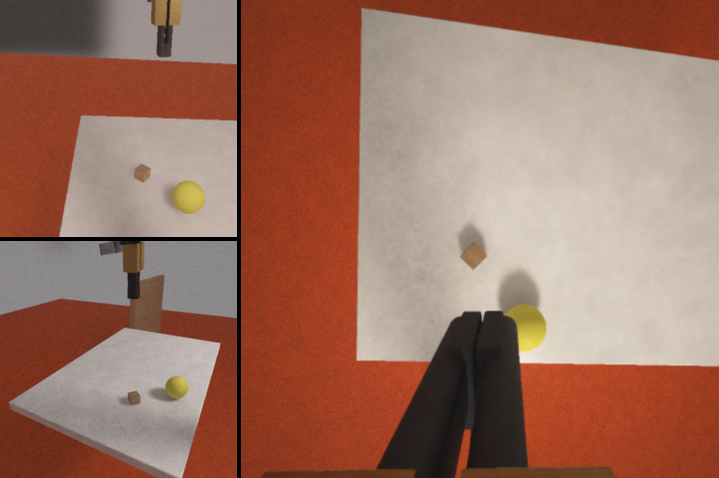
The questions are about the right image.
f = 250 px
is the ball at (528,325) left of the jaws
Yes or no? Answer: no
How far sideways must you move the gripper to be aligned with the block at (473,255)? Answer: 4.1 cm left
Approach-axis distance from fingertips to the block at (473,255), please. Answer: approximately 26.7 cm
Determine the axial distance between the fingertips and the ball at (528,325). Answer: approximately 23.7 cm
